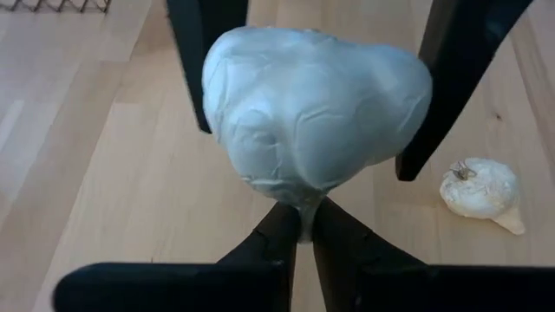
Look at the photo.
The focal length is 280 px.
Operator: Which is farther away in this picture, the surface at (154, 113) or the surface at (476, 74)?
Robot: surface at (154, 113)
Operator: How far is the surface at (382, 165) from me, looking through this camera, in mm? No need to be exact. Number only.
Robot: 226
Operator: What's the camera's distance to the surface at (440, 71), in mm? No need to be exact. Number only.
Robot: 62
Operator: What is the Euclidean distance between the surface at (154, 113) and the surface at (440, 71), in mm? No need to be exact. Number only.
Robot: 238
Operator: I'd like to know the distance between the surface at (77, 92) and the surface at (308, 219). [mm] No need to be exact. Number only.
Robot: 272
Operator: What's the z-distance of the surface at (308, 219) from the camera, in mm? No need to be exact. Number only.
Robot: 92
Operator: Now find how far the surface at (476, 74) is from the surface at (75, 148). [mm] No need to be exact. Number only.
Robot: 280
